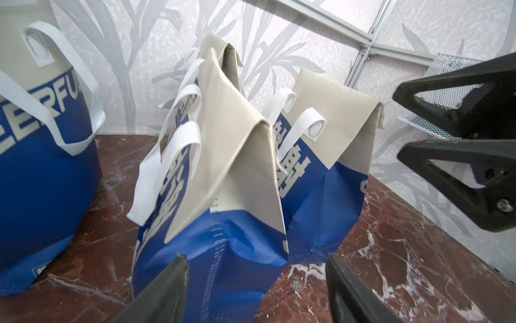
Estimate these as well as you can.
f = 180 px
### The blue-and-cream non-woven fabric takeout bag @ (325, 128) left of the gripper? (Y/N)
N

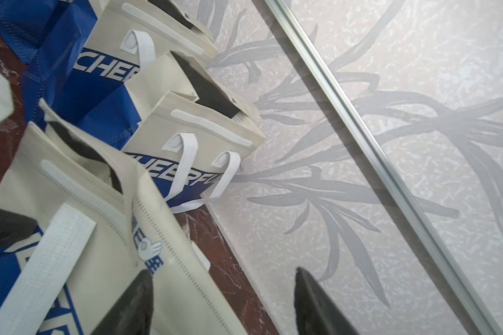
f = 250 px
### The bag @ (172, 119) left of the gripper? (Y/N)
Y

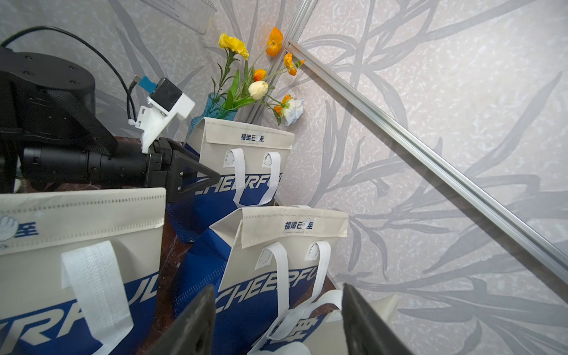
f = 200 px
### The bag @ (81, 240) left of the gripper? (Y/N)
Y

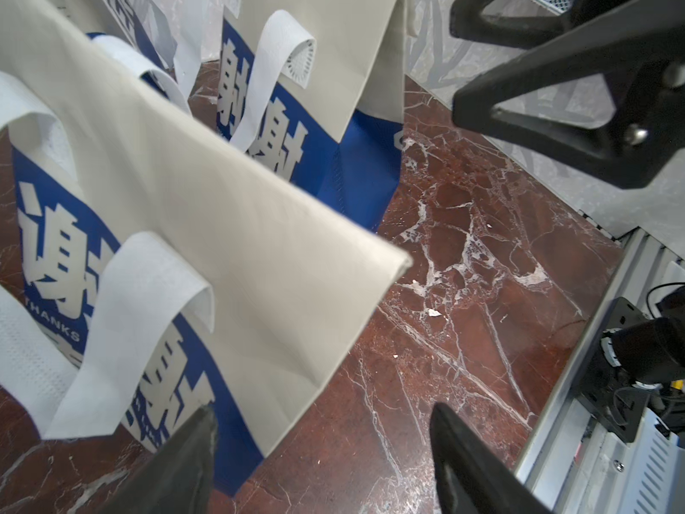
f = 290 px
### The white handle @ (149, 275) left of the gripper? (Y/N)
Y

